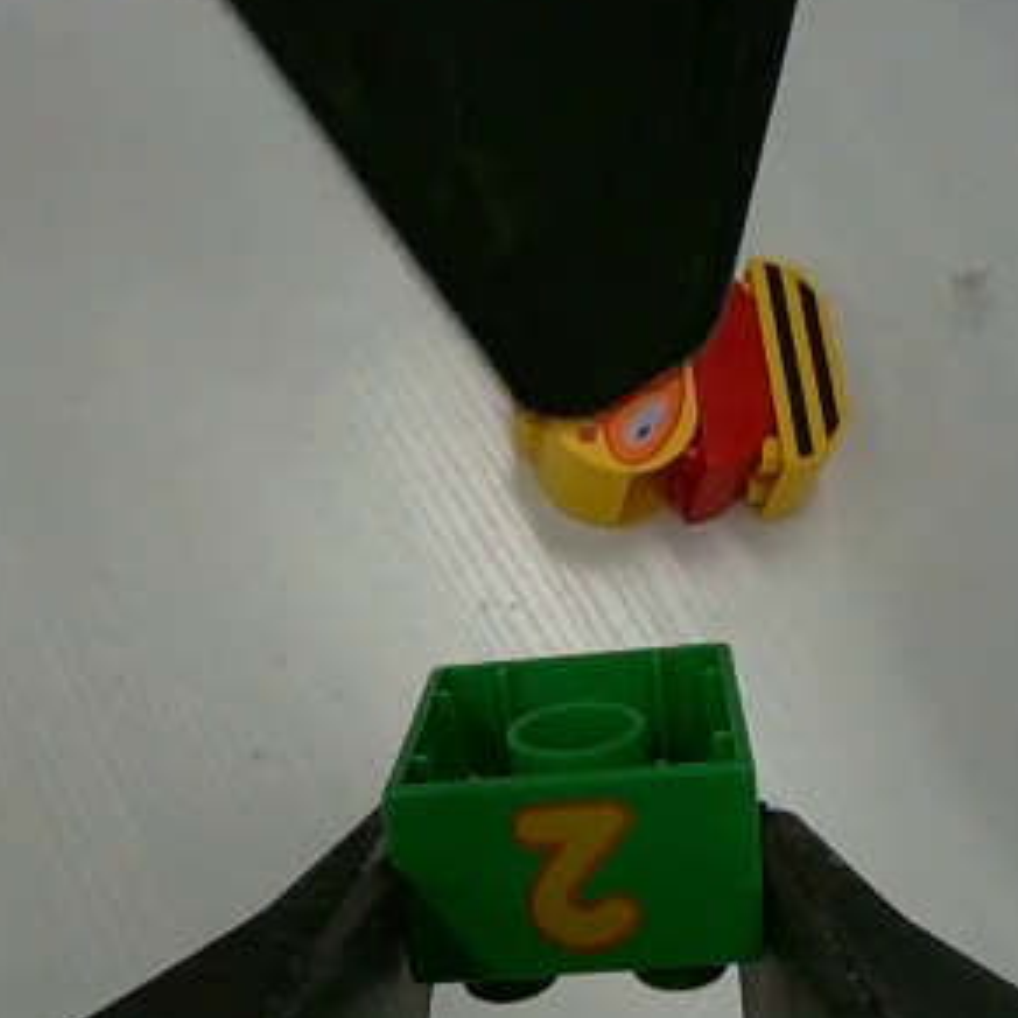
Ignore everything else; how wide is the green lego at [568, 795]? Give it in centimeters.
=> 3.1 cm
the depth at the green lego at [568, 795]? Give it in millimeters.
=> 116 mm
